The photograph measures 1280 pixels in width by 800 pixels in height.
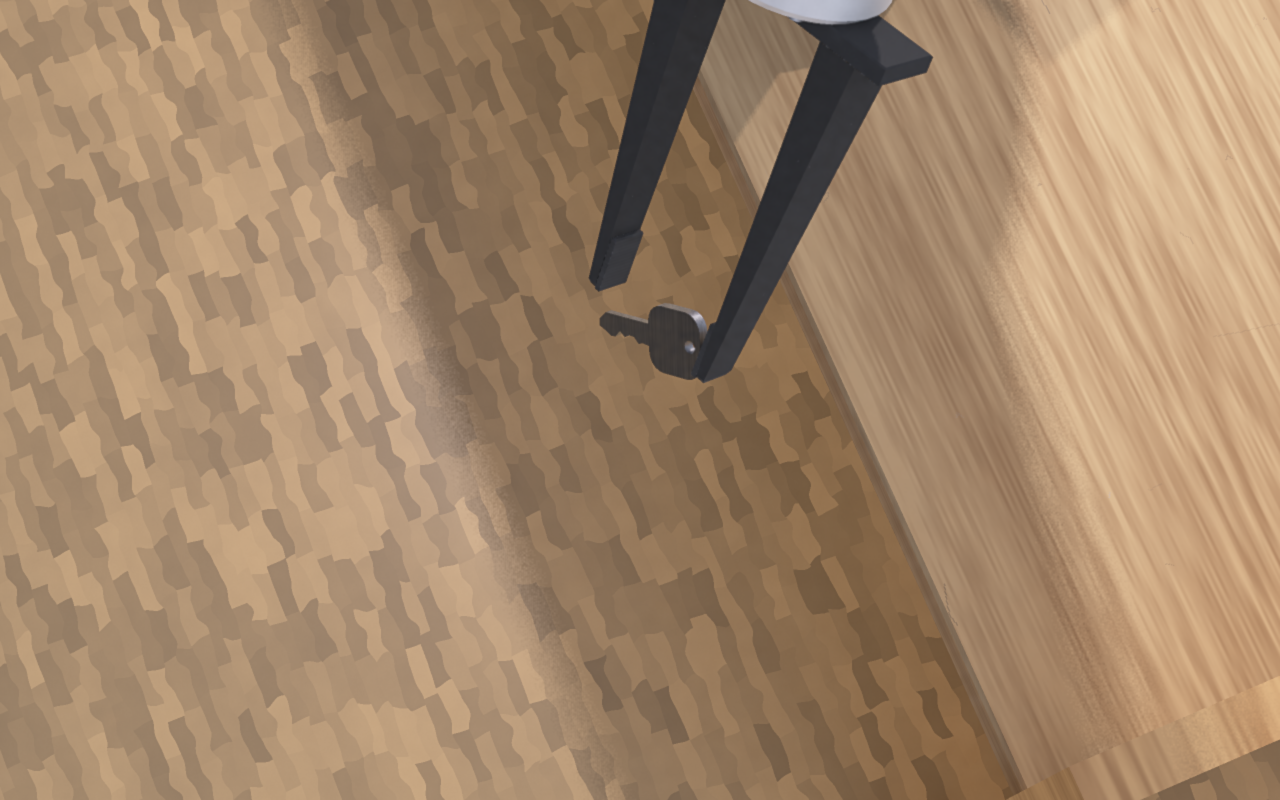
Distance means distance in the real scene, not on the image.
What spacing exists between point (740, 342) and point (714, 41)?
1.292ft

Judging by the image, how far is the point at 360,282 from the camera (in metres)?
1.778

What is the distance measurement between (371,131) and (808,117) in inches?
46.98

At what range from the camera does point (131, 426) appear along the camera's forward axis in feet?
5.750

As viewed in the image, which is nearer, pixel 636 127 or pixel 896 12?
pixel 636 127

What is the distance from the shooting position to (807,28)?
636mm

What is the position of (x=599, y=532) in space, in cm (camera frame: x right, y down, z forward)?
(-2.9, 9.6, 173.2)

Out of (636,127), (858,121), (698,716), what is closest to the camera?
(858,121)

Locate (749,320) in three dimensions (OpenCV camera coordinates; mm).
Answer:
(32, -23, 698)

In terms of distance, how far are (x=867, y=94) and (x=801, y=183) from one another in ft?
0.102

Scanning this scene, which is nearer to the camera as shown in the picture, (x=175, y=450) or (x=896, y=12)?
(x=896, y=12)

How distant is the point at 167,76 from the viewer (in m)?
1.818

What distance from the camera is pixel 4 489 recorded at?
1.742m

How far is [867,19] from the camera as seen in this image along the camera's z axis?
0.639 metres

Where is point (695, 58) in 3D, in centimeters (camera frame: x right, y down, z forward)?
(1.6, -9.9, 68.8)

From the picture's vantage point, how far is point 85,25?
1.828m

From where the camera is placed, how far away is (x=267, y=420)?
1753 mm

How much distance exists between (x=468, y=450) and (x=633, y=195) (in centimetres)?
104.7

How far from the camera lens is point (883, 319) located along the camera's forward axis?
1.040m

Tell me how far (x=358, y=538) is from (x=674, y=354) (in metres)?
1.041

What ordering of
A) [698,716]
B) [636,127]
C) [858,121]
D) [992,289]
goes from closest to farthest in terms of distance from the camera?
[858,121]
[636,127]
[992,289]
[698,716]

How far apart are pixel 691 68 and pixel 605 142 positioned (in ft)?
3.670
